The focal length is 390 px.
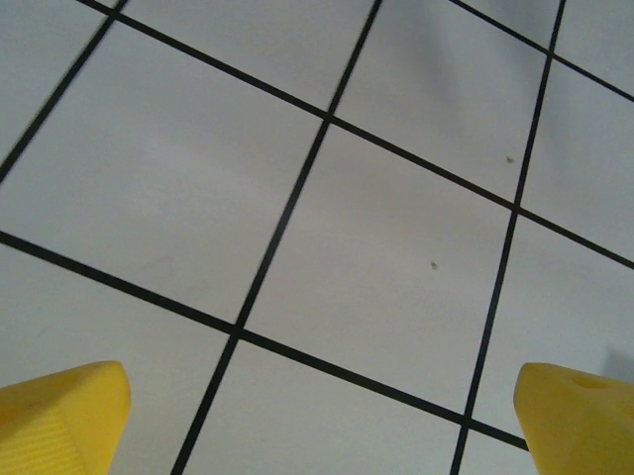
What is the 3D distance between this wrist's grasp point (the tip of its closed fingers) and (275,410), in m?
0.059

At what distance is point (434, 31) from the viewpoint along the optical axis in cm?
20.1

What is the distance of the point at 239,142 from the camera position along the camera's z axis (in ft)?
0.535

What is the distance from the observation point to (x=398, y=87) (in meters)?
0.188

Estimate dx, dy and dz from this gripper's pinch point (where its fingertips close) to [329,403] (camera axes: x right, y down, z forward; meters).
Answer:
(0.004, 0.028, 0.054)

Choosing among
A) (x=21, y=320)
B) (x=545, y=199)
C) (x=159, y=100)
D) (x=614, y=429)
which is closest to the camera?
(x=614, y=429)

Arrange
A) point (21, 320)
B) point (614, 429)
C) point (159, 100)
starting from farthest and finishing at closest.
point (159, 100)
point (21, 320)
point (614, 429)

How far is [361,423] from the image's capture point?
149 millimetres

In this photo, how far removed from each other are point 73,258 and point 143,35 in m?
0.098

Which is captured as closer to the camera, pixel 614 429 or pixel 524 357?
pixel 614 429

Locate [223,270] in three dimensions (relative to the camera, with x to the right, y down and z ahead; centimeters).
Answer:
(-3.5, 1.2, 15.0)

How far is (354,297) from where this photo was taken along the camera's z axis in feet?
0.522

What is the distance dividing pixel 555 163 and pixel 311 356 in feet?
0.519

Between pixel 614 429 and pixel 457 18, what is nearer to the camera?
pixel 614 429

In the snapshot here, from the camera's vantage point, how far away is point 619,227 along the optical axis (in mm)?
200

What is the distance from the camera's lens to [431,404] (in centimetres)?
15.6

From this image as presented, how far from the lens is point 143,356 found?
137 millimetres

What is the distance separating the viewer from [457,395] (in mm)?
160

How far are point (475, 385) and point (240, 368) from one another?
97mm

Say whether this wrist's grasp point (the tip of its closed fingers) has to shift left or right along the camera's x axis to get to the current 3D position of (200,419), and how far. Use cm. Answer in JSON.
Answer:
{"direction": "left", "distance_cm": 4.1}

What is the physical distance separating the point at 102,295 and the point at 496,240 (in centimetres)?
16.6

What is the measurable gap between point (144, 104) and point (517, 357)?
0.625 feet

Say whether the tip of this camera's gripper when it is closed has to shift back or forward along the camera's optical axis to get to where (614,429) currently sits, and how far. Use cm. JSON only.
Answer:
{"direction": "back", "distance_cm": 2.9}

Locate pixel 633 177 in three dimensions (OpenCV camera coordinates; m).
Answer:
(0.172, -0.034, 0.210)

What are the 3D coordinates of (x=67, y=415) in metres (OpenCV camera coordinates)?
(-0.046, 0.033, 0.073)

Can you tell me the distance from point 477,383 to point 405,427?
37 millimetres

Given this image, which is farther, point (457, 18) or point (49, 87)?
point (457, 18)
